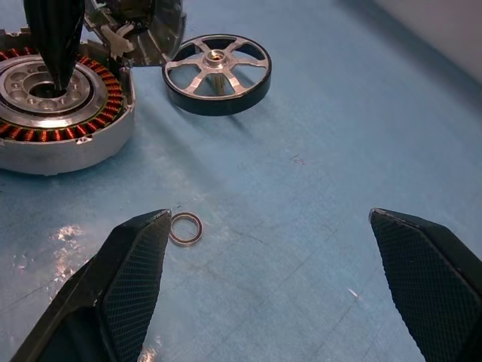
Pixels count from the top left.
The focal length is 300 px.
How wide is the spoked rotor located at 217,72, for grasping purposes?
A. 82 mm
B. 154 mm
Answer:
A
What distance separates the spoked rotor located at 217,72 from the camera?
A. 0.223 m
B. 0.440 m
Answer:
A
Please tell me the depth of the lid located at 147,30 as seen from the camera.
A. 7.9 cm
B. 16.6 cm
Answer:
B
